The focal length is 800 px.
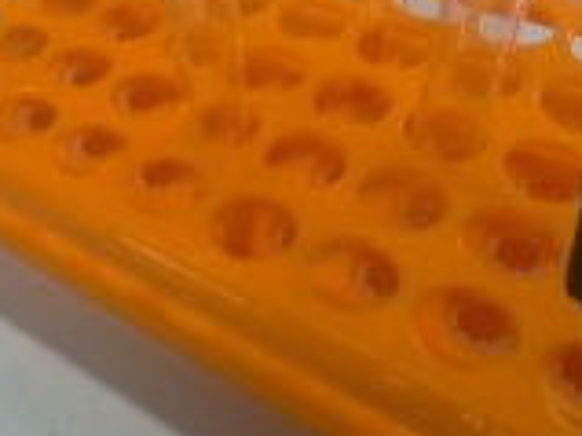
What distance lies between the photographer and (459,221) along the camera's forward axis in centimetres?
17.3

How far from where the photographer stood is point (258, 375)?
0.18 metres

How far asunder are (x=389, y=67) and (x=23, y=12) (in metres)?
0.10

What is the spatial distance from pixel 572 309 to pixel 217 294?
0.213 feet

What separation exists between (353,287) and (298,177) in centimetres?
3.2

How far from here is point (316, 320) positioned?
6.16 inches

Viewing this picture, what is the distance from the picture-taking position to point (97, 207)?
0.17m

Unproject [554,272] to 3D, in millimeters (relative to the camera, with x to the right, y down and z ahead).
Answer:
(48, 10, 166)

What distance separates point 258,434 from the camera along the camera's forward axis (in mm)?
193

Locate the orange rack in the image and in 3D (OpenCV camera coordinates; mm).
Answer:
(371, 261), at (15, 8, 168)

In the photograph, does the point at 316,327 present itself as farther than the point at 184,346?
No

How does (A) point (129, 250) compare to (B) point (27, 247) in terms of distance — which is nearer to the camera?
(A) point (129, 250)

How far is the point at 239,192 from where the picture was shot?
6.92 inches

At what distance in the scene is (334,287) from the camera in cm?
16.3

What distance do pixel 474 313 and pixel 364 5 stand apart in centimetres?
9.4

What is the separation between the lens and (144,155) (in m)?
0.18

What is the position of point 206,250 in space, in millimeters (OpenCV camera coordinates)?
(-18, 7, 165)

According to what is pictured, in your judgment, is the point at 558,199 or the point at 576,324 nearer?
the point at 576,324
